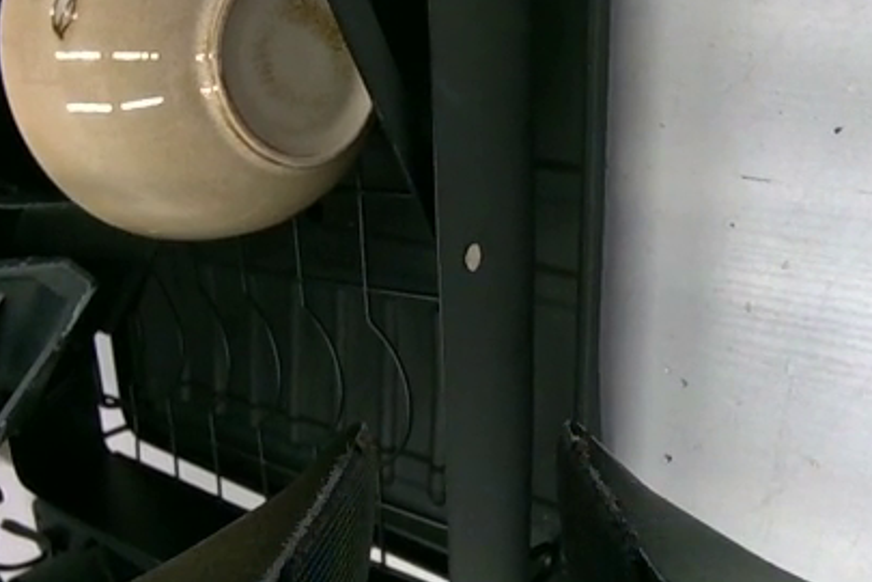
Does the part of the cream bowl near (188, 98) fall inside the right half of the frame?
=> No
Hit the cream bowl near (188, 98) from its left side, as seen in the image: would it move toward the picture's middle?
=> Yes
